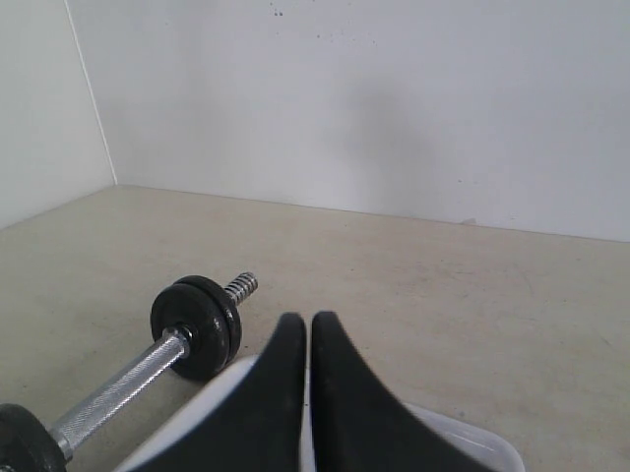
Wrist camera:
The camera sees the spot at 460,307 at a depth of 52.0 cm.
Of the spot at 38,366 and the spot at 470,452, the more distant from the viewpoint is the spot at 38,366.
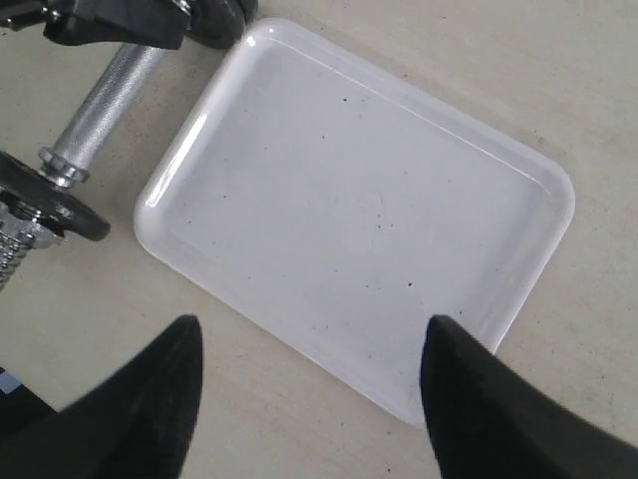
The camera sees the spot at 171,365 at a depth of 9.4 cm.
